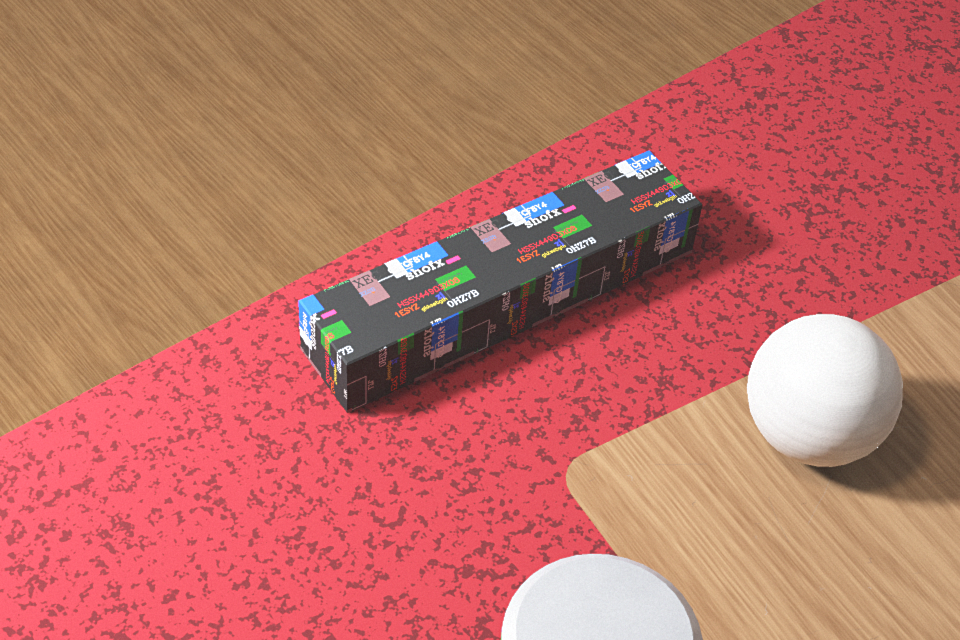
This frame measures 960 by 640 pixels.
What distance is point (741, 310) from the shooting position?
2.571 ft

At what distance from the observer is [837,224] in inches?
32.49

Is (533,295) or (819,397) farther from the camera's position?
(533,295)

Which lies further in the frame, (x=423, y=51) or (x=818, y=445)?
(x=423, y=51)

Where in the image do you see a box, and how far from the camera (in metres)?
[496, 279], 0.739 metres

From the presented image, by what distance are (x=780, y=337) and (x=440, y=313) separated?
0.15 m

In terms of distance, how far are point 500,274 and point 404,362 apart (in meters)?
0.06

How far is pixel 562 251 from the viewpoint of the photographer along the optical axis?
0.75 meters

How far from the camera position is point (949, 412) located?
2.456 feet

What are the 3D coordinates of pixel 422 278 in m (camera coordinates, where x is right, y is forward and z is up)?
(-0.026, 0.737, 0.019)

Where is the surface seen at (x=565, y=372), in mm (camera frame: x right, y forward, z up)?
(40, 753, -24)

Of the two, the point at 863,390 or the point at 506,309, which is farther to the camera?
the point at 506,309

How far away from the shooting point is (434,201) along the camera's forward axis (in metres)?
2.12

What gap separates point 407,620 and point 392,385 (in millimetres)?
118

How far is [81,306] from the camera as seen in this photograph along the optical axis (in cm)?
196.6

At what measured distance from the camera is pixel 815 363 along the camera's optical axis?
681mm

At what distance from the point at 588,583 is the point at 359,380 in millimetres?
209

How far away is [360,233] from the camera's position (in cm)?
207.0
